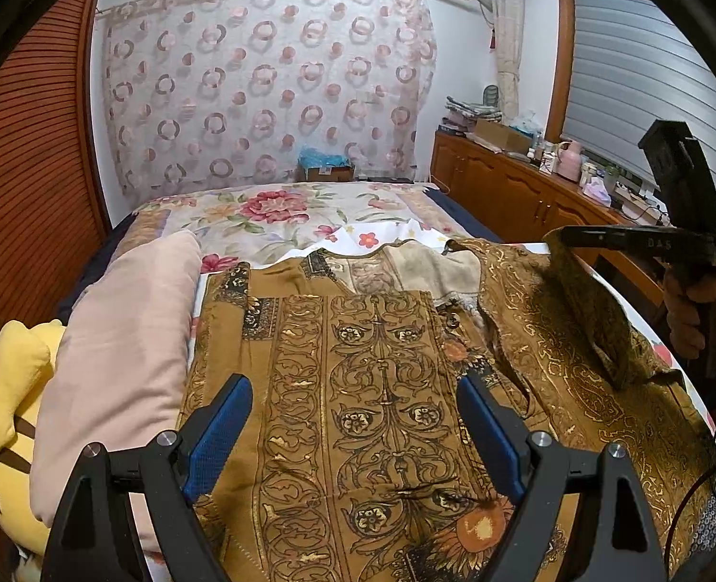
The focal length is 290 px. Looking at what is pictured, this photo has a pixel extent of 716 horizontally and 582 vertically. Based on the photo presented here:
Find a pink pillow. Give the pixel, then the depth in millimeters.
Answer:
(122,354), 146 millimeters

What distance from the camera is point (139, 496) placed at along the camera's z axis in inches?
3.62

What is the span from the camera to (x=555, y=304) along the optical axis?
28.3cm

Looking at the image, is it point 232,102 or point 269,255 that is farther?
point 232,102

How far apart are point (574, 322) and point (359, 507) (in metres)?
0.284

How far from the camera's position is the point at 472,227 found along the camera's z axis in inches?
42.97

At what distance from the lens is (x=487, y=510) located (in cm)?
12.2

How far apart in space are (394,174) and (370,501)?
2.194 metres

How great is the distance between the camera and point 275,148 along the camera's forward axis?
1726 mm

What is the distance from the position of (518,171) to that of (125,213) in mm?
2538

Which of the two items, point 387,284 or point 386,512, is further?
point 387,284

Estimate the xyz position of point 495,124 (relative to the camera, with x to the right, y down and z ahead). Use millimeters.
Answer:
(860, -1050, 1492)

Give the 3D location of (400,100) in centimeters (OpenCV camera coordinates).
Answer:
(30.4, -133.1, 174.5)

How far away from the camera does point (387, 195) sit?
4.141ft

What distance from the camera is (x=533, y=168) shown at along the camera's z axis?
4.295 feet

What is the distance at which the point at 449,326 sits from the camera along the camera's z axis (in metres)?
0.244

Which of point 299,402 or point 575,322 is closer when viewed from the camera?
point 299,402

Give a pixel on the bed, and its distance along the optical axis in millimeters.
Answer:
(274,211), 1033 millimeters

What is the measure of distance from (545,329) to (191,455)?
299mm
